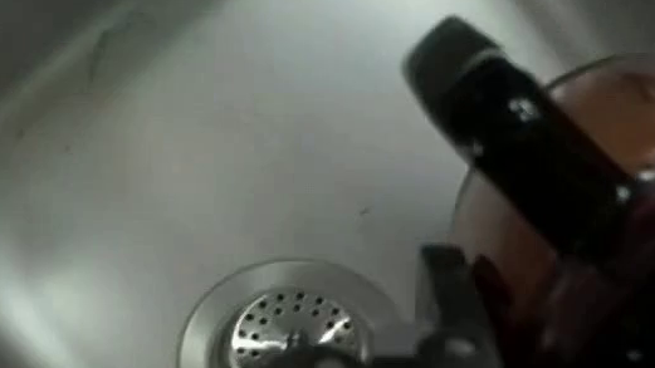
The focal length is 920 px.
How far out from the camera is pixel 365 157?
418 millimetres

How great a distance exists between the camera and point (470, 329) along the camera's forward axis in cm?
13.5

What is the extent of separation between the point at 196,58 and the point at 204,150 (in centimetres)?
4.1

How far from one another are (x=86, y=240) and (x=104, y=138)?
0.156 feet

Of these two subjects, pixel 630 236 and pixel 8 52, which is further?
pixel 8 52

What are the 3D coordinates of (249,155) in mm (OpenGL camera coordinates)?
(-35, 13, -417)

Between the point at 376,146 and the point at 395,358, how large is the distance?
29.1 centimetres

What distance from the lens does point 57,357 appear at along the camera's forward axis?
1.365ft

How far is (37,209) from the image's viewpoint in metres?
0.411

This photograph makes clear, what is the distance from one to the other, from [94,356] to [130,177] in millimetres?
85

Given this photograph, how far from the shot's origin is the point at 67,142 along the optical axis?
408 millimetres

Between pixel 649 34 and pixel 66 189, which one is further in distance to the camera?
pixel 66 189

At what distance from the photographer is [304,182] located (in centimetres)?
42.0

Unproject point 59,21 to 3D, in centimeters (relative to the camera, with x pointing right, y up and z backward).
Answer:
(-11.4, 6.9, -39.2)

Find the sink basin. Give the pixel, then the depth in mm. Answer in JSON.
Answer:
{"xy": [244, 99], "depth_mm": 411}

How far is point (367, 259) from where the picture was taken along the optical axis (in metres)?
0.429

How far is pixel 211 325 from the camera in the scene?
42.5cm
